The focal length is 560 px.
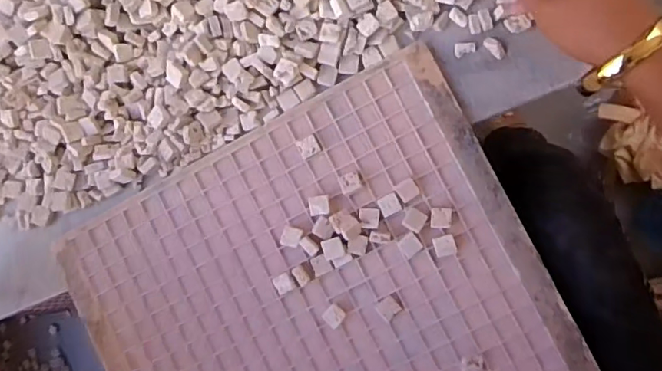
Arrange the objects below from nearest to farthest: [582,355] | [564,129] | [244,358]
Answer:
[582,355]
[244,358]
[564,129]

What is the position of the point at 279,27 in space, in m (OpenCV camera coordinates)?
(-0.040, -0.123, 0.437)

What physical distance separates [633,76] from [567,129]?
0.56 m

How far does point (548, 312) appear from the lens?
41.0cm

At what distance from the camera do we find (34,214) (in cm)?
48.2

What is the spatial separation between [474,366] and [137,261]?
0.921 feet

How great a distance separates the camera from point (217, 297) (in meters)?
0.45

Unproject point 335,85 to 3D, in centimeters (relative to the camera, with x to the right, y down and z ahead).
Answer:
(0.4, -7.9, 44.0)

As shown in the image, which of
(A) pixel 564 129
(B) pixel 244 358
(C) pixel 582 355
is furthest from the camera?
(A) pixel 564 129

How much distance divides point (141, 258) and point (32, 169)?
12.5 centimetres

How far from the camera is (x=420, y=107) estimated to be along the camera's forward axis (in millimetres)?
429

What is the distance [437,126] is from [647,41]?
0.15 m

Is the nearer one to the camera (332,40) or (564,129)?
(332,40)

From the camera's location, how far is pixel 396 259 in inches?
16.92

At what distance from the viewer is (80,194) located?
47.6 centimetres

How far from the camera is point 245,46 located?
44.3 cm

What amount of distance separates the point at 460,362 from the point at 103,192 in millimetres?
319

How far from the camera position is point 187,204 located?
0.46m

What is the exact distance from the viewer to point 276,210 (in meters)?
0.45

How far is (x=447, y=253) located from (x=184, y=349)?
224 millimetres

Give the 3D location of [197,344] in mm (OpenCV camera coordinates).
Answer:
(-108, 129, 455)
